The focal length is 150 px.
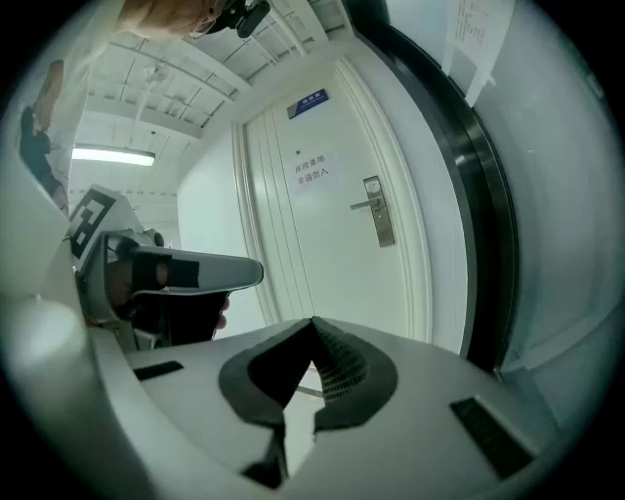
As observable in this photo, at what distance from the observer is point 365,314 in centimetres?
71.8

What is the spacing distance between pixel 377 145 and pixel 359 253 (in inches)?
21.55

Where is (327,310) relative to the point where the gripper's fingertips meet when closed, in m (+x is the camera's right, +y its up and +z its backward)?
(0.093, -0.306, -0.709)

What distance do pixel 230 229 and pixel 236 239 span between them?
0.367 ft

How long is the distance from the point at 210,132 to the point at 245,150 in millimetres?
940

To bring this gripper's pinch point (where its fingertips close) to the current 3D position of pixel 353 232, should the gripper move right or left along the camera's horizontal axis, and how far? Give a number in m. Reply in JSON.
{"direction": "right", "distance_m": 0.210}

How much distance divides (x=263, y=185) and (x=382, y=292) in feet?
3.308

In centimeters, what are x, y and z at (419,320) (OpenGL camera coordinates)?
(50.1, -34.1, -56.3)

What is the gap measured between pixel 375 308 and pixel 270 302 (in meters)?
0.693

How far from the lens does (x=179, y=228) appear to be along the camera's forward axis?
1.722 meters

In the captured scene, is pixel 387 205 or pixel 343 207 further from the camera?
pixel 343 207

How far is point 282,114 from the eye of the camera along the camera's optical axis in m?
0.864

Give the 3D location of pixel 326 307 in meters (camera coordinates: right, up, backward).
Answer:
(0.081, -0.341, -0.815)

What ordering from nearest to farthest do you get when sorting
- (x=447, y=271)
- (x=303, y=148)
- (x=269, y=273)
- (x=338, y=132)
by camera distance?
(x=447, y=271) → (x=338, y=132) → (x=303, y=148) → (x=269, y=273)

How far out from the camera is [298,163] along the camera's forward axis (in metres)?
0.837

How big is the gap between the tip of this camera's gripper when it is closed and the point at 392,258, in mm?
660

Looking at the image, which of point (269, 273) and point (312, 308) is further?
point (269, 273)

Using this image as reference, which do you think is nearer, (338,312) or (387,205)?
(387,205)

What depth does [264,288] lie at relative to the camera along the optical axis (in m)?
0.998

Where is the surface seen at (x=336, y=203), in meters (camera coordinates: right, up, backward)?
(0.125, 0.235, -0.754)

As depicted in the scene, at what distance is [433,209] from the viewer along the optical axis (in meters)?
0.523

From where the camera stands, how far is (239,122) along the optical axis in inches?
40.58

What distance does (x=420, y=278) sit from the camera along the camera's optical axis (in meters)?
0.555

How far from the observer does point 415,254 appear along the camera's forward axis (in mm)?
562

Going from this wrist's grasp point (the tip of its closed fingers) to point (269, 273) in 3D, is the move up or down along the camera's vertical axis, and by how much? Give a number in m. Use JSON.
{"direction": "down", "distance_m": 0.127}

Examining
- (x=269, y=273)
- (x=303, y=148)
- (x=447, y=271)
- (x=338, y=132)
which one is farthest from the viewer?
(x=269, y=273)

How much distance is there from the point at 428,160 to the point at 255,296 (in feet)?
4.303
